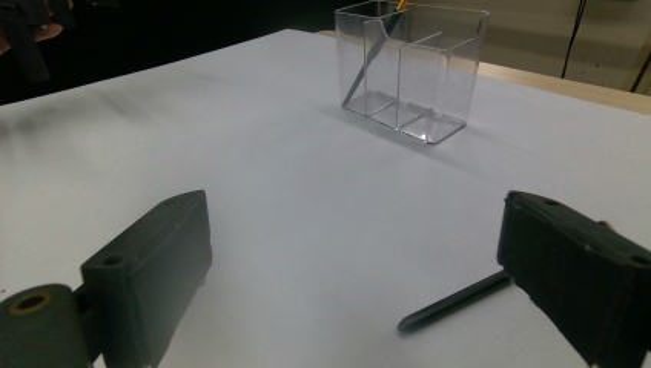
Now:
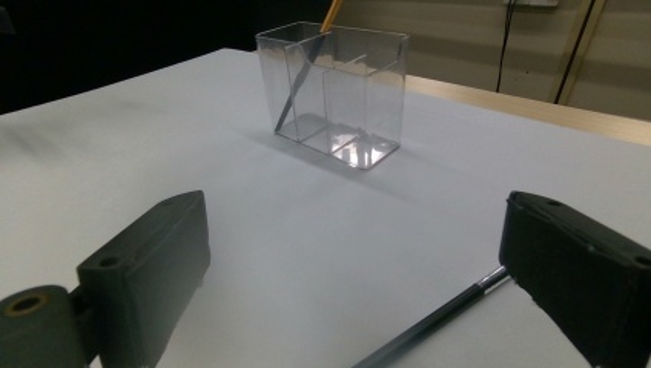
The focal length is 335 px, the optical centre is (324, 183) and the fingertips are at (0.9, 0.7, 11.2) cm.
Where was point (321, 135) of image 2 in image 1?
[389, 110]
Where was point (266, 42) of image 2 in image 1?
[345, 17]
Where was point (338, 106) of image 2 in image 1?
[411, 81]
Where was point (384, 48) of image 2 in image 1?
[461, 25]
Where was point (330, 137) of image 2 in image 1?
[399, 112]
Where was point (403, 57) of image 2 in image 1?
[481, 34]
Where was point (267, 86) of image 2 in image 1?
[340, 61]
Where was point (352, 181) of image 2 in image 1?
[417, 154]
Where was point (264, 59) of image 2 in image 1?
[340, 34]
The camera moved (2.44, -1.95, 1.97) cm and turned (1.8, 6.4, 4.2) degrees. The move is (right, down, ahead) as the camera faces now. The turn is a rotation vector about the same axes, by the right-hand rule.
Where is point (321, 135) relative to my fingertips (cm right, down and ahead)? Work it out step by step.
In image 1: (389, 110)
Lens distortion: small
Corrected for the turn = (389, 110) rotated by (-1.8, -6.4, -4.2) degrees = (346, 119)
Disparity in x = 346 − 321 = 25 px
Pixels from centre = 346 − 324 = 22 px
Depth = (focal length × move right − pixels from centre × move ahead) ÷ disparity = (335 × 2.44 − 22 × 1.97) ÷ 25 = (817.4 − 43.34) ÷ 25 = 774.06 ÷ 25 = 31.0 cm
Right of the camera = (x − centre x) × depth ÷ focal length = (321 − 324) × 31.0 ÷ 335 = -0.3 cm
Down from the camera = (y − centre y) × depth ÷ focal length = (135 − 183) × 31.0 ÷ 335 = -4.4 cm
From the fingertips = (right, down, depth) − fingertips = (-0.3, -4.4, 31.0) − (0.9, 0.7, 11.2) = (-1.2, -5.1, 19.8) cm
Between the fingers? no
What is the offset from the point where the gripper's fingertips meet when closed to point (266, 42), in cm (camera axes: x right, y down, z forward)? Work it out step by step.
In image 1: (345, 17)
Lens distortion: small
Corrected for the turn = (345, 17) rotated by (-1.8, -6.4, -4.2) degrees = (296, 30)
Disparity in x = 296 − 266 = 30 px
Pixels from centre = 296 − 324 = -28 px
Depth = (focal length × move right − pixels from centre × move ahead) ÷ disparity = (335 × 2.44 − (-28) × 1.97) ÷ 30 = (817.4 − (-55.16)) ÷ 30 = 872.56 ÷ 30 = 29.1 cm
Right of the camera ≈ -5.1 cm
Down from the camera ≈ -12.4 cm
From the fingertips = (right, down, depth) − fingertips = (-5.1, -12.4, 29.1) − (0.9, 0.7, 11.2) = (-6.0, -13.1, 17.9) cm
Between the fingers? no
